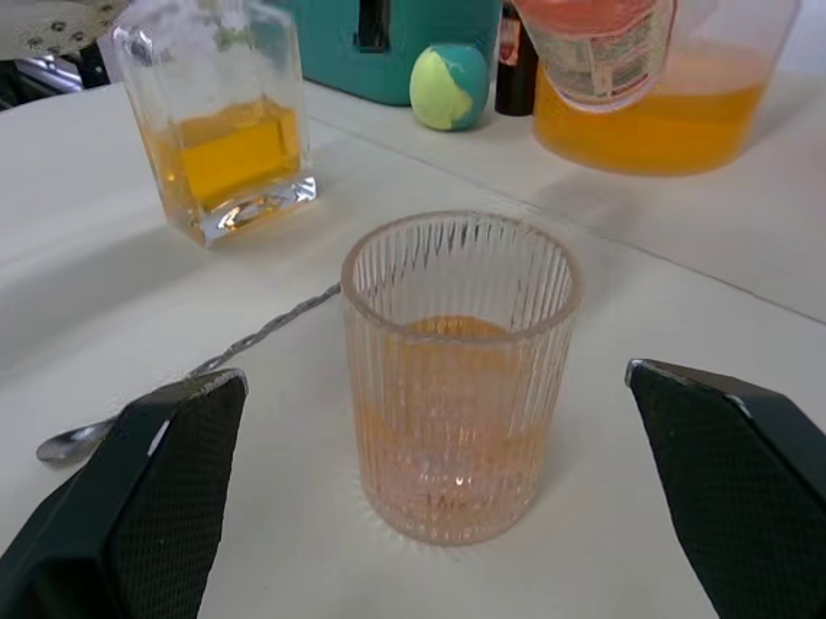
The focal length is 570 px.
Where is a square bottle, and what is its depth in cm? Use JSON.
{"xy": [217, 130], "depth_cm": 32.8}
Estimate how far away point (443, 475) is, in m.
0.178
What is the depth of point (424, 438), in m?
0.171
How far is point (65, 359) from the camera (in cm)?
27.5
